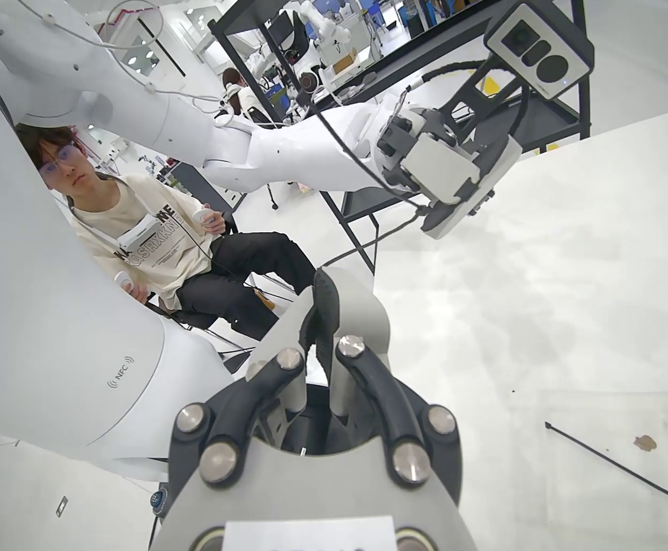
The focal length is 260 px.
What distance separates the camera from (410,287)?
364mm

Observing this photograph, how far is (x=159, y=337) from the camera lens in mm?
344

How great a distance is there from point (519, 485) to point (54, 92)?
2.005ft

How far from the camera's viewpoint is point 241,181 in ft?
1.324

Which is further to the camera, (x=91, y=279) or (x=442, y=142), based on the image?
(x=91, y=279)

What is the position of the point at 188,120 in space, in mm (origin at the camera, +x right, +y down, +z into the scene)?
(-211, -221, 357)

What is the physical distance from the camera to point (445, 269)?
1.170 ft

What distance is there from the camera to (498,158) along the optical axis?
0.120 m

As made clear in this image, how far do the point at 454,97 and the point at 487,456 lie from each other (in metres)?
0.304

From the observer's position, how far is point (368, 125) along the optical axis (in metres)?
0.306

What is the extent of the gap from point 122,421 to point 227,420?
14.06 inches

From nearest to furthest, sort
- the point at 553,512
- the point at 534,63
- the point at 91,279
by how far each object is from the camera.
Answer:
the point at 534,63 < the point at 553,512 < the point at 91,279

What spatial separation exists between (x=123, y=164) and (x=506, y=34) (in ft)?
14.819

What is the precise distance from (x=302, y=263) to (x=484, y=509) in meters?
0.779

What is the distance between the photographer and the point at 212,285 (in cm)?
75.9

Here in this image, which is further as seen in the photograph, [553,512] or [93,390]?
[93,390]

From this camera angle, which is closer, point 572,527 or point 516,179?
point 572,527

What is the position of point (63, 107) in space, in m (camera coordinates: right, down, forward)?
(-0.337, -0.209, 0.283)

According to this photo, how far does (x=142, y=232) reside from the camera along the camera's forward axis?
0.751 meters

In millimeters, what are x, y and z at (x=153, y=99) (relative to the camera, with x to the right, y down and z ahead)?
(-244, -236, 326)

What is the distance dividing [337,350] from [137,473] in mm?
470

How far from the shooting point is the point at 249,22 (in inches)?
23.65

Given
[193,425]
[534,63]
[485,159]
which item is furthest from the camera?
[534,63]
